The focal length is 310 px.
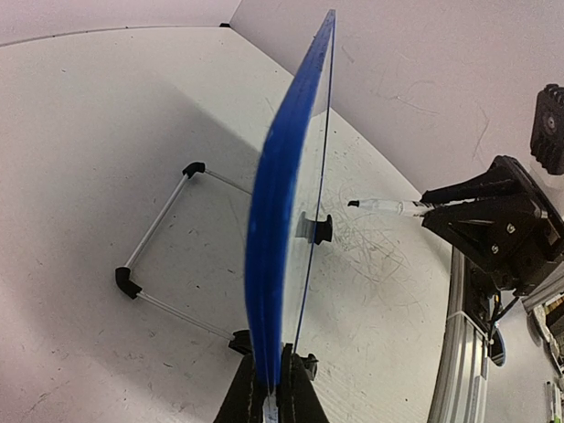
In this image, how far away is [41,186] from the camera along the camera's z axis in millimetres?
209

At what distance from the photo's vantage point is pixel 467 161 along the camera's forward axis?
22.80 inches

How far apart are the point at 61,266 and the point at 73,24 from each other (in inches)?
16.37

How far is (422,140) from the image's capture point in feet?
2.002

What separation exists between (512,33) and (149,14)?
2.297ft

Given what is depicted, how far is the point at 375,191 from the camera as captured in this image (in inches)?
20.15

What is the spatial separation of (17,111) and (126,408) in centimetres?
30.2

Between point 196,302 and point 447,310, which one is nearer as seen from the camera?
point 196,302

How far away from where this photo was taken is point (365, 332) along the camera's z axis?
1.016 ft

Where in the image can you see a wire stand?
[155, 224]

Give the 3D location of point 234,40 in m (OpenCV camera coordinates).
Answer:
(-0.104, -0.380, 0.617)

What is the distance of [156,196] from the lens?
0.274 m

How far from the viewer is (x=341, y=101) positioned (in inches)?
25.94

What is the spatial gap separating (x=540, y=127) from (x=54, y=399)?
13.93 inches

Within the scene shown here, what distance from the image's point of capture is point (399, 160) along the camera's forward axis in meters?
0.652

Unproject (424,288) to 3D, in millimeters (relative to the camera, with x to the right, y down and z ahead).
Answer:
(211, 114, 419)

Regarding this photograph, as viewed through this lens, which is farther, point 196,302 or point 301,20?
point 301,20

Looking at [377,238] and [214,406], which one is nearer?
[214,406]
